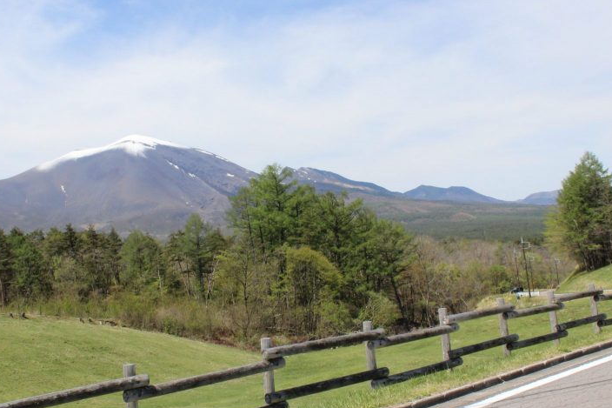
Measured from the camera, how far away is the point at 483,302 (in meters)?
76.3

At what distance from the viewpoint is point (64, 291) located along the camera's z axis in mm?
75116

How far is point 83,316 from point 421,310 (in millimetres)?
41612

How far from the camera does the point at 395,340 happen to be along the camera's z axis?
11043 mm

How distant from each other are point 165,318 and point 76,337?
16.6 metres

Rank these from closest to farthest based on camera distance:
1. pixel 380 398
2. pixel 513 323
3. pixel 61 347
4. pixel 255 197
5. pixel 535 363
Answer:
pixel 380 398
pixel 535 363
pixel 61 347
pixel 513 323
pixel 255 197

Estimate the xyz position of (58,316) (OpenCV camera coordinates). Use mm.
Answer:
(-19593, 8915, 49418)

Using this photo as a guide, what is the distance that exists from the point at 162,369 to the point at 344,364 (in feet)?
35.7

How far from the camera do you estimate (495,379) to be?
34.1 feet

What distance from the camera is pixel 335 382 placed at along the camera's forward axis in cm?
988

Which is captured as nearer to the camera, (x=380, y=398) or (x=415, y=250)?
(x=380, y=398)

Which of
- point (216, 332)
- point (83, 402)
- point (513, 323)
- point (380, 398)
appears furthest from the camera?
point (216, 332)

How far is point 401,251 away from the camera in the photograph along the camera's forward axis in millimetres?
74552

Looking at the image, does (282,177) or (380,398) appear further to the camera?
(282,177)

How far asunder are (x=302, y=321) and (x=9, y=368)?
3241cm

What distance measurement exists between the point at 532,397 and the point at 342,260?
60.5m

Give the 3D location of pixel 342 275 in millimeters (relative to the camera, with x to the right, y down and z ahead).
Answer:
(3749, 7518, 67324)

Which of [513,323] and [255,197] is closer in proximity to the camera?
[513,323]

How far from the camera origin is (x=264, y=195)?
221 ft

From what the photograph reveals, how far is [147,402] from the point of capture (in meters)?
28.4

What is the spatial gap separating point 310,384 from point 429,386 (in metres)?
1.83

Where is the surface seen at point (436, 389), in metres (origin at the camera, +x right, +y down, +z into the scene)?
(1.94, 2.76, 9.70)

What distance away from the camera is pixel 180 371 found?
125 ft
